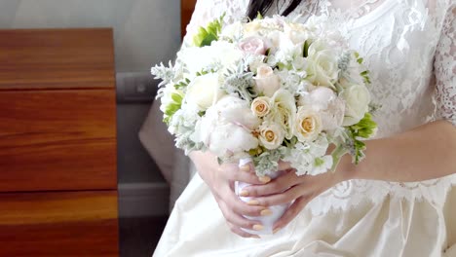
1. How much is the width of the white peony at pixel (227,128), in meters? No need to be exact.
0.1 m
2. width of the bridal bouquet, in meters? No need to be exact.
0.3 m
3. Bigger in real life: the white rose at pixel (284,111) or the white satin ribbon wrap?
the white satin ribbon wrap
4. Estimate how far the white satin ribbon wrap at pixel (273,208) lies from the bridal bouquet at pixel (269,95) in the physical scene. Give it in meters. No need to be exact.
0.2 m
